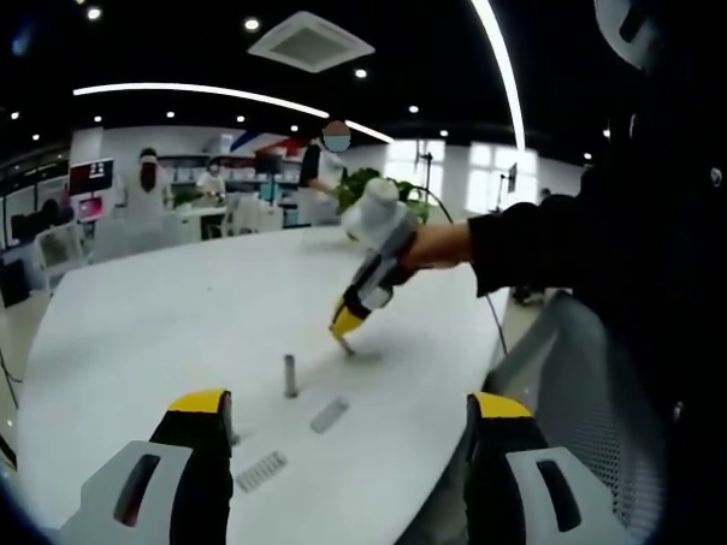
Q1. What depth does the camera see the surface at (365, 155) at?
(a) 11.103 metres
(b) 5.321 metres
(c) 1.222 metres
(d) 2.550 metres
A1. b

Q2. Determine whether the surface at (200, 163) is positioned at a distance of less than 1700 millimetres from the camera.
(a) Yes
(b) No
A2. b

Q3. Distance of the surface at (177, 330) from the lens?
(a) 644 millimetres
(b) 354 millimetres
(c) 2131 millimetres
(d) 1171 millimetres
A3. b

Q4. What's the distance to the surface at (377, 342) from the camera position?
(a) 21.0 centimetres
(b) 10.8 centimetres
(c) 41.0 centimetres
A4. c

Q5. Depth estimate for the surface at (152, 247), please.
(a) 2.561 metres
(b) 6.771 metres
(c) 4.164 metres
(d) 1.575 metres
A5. d

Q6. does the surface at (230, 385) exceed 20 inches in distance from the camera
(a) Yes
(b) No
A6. b

